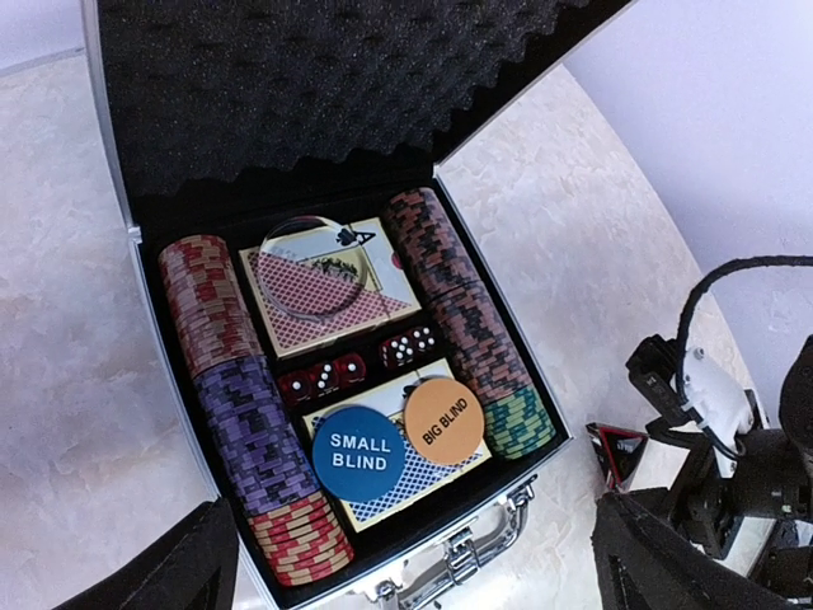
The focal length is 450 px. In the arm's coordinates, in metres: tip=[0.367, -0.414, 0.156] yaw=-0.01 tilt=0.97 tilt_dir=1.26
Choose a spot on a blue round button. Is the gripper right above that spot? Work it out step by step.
Blue round button: pixel (357, 444)
Where the gripper would land: (319, 517)
Error right in the image ≈ 0.022 m
Error up in the image ≈ 0.037 m
Image right, in the arm's axes = (cos(yaw), sin(yaw)) = (cos(-0.01), sin(-0.01)) = (1.000, -0.010)
Image up, in the arm's axes = (-sin(yaw), cos(yaw)) = (0.010, 1.000)
Move = error right · image right + error up · image up = 0.022 · (1.000, -0.010) + 0.037 · (0.010, 1.000) = (0.022, 0.037) m
Goal = tip + move = (0.367, -0.414) + (0.022, 0.037) = (0.389, -0.377) m
Length of the move = √(0.022² + 0.037²) = 0.043 m
Lined up (within 0.02 m)? 0.043 ≥ 0.02, so no
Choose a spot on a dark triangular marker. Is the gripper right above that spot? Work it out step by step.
Dark triangular marker: pixel (619, 447)
Where the gripper would land: (319, 517)
Error right in the image ≈ 0.230 m
Error up in the image ≈ 0.037 m
Image right, in the arm's axes = (cos(yaw), sin(yaw)) = (cos(-0.01), sin(-0.01)) = (1.000, -0.010)
Image up, in the arm's axes = (-sin(yaw), cos(yaw)) = (0.010, 1.000)
Move = error right · image right + error up · image up = 0.230 · (1.000, -0.010) + 0.037 · (0.010, 1.000) = (0.230, 0.035) m
Goal = tip + move = (0.367, -0.414) + (0.230, 0.035) = (0.597, -0.379) m
Length of the move = √(0.230² + 0.035²) = 0.233 m
Lined up (within 0.02 m)? 0.233 ≥ 0.02, so no
